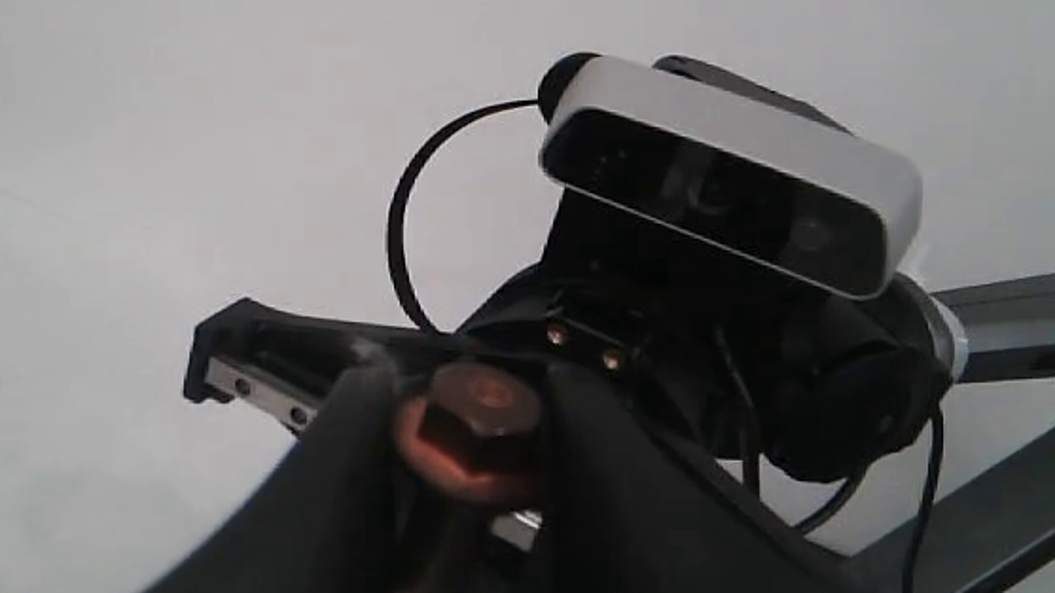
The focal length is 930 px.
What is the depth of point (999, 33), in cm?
60.2
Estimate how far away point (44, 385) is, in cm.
64.1
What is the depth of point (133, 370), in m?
0.683
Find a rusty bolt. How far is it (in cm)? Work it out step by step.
Position in the image: (466, 436)
Opposite edges: (396, 433), (536, 437)
Size in pixels = √((536 - 396)² + (437 - 433)²) = 140 px
Physical size ≈ 1.6 cm
Distance from the camera = focal length · physical size / size in pixels = 930 · 1.6 / 140 = 10.6 cm
